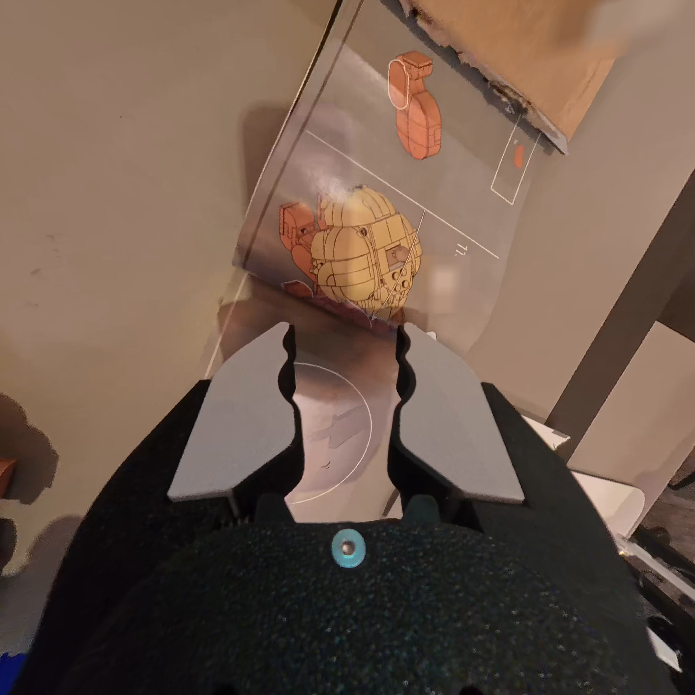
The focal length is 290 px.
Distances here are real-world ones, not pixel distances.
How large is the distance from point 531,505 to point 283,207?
0.12 metres

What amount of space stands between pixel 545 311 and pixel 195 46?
248 mm

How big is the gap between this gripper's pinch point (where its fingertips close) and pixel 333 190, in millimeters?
60

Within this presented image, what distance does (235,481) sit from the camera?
0.06 m

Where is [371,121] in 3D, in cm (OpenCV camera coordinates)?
(1.1, -10.4, 13.3)

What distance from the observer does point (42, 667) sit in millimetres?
40

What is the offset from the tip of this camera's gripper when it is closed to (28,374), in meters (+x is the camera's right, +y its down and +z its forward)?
(-0.165, 0.024, 0.007)

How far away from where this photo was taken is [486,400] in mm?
86

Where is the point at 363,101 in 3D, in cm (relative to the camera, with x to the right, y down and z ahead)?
(0.8, -11.2, 13.3)

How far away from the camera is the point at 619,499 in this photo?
0.28 m

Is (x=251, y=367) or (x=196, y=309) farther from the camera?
(x=196, y=309)

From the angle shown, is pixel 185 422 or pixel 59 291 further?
pixel 59 291

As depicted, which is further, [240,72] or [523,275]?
[523,275]

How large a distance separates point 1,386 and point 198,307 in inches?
4.16

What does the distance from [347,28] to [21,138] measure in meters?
0.15

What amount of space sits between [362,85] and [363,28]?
1.05 inches

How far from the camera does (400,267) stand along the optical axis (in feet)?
0.45

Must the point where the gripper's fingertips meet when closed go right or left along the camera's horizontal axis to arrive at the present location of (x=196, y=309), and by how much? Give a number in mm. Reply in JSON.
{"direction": "left", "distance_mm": 82}

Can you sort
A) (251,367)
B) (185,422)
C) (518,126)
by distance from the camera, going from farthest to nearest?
(518,126), (251,367), (185,422)

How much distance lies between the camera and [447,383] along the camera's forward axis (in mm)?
92

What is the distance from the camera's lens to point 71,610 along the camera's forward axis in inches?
1.78

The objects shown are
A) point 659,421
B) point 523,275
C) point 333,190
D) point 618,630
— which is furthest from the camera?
point 659,421

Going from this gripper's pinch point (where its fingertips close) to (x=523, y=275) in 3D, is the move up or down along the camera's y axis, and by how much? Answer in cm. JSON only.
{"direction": "up", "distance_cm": 3.9}

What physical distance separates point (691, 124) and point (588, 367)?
0.17 m

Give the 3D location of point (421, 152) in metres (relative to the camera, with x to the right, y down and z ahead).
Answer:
(0.036, -0.095, 0.142)

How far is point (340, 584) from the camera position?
4.5 cm

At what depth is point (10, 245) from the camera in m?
0.14
